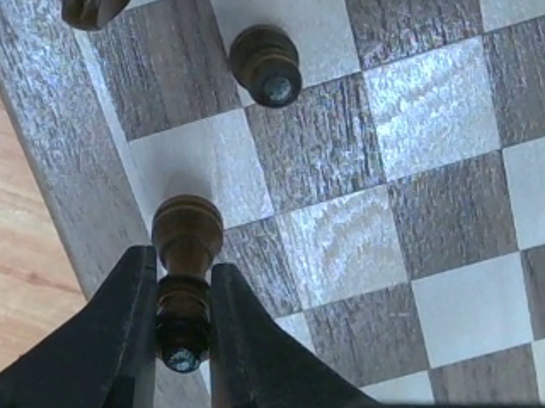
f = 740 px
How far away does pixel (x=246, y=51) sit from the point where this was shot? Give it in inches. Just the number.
6.4
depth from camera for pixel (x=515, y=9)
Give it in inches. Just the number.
7.0
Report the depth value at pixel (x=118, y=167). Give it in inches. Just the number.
7.2
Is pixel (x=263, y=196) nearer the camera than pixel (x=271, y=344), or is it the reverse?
pixel (x=271, y=344)
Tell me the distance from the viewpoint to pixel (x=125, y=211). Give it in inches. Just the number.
7.4
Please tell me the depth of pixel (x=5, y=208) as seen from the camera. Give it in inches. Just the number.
8.2
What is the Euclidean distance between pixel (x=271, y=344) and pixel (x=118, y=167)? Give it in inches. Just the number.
3.9
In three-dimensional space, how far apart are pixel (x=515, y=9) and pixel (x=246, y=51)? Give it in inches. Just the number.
2.6
